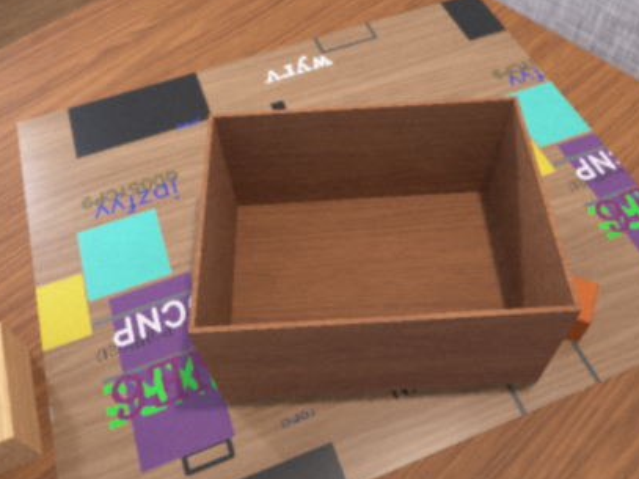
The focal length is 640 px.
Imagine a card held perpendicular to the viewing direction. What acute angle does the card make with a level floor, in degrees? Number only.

32

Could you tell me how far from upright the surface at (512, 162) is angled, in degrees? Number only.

0

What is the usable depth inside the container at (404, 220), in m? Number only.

0.088

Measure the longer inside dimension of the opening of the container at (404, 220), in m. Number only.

0.168

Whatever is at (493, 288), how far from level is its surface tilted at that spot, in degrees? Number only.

0

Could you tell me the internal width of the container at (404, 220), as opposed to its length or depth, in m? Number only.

0.126

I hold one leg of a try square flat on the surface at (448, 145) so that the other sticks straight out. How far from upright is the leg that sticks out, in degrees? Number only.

90

